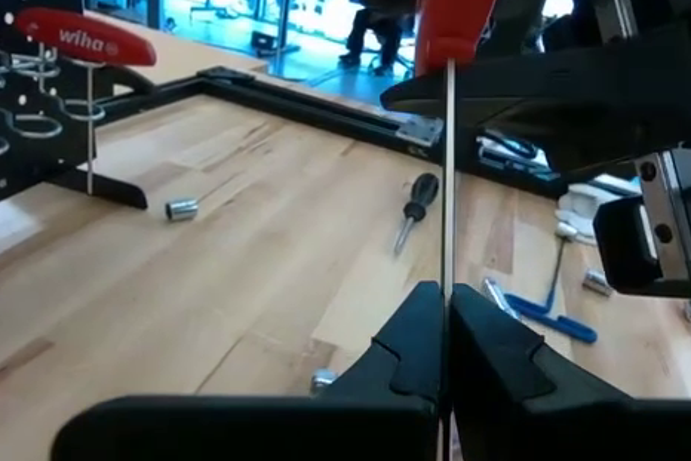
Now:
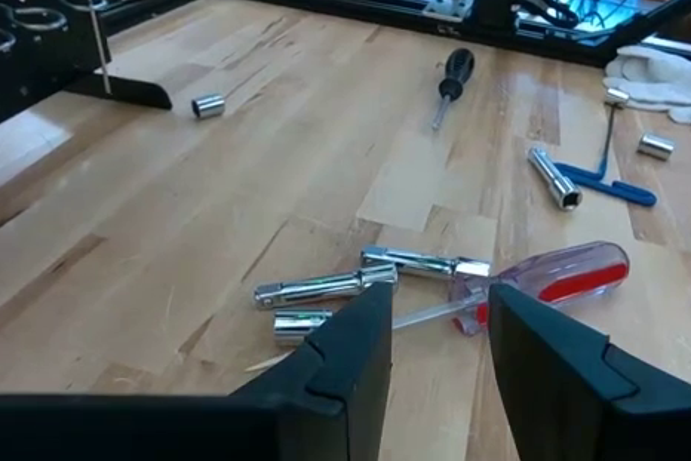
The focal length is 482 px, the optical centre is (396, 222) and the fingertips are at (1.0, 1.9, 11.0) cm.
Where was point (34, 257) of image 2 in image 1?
out of view
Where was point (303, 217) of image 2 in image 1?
[259, 333]
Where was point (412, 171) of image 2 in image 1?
[371, 292]
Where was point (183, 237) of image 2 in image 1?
[134, 348]
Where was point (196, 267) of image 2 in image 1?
[143, 381]
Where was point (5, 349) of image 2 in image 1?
out of view
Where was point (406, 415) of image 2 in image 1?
out of view
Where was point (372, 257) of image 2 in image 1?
[323, 381]
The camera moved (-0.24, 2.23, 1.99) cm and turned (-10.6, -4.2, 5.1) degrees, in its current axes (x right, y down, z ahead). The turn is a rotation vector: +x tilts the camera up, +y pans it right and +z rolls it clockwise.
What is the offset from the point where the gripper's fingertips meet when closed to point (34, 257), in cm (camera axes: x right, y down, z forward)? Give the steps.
In image 1: out of view, so can't triangulate
Depth ≈ 24.5 cm
Right of the camera ≈ -18.6 cm
Down from the camera ≈ 1.8 cm
Offset = (right, down, depth) - fingertips = (-18.6, 1.8, 24.5) - (1.0, 1.9, 11.0) = (-19.6, -0.1, 13.5) cm
Is that point where the fingertips would close? no
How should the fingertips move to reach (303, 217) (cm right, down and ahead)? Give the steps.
In image 1: (259, 333)
Lens distortion: small
With the camera's turn undone = (259, 333) rotated by (10.6, 4.2, -5.1) degrees = (306, 251)
Shift in y = 251 - 217 = 34 px
Pixels from centre = 251 - 222 = 29 px
Depth = (focal length · move down - pixels from centre · move ahead) / shift = (482 · 2.23 - 29 · 1.99) / 34 = (1074.86 - 57.71) / 34 = 1017.15 / 34 = 29.9 cm
Right of the camera = (x - centre x) · depth / focal length = (303 - 396) · 29.9 / 482 = -5.8 cm
Down from the camera = (y - centre y) · depth / focal length = (217 - 222) · 29.9 / 482 = -0.3 cm
Offset = (right, down, depth) - fingertips = (-5.8, -0.3, 29.9) - (1.0, 1.9, 11.0) = (-6.8, -2.2, 18.9) cm
Is that point where the fingertips would close? no
